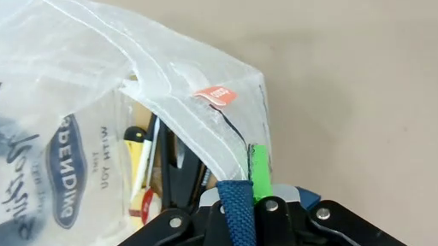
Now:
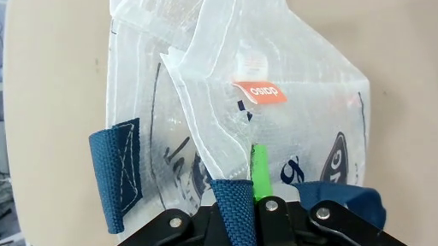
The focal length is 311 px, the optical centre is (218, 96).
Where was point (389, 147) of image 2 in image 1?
[286, 101]
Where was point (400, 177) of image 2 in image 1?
[301, 130]
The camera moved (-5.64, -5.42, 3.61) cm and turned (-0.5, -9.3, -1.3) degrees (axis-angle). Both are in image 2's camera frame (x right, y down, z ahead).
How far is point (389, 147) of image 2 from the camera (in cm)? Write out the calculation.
Same point in image 1: (286, 101)
Lens distortion: too large to triangulate
Estimated depth ~ 32.4 cm
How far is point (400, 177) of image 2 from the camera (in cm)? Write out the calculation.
Same point in image 1: (301, 130)
Lens distortion: too large to triangulate
Estimated depth ~ 32.0 cm
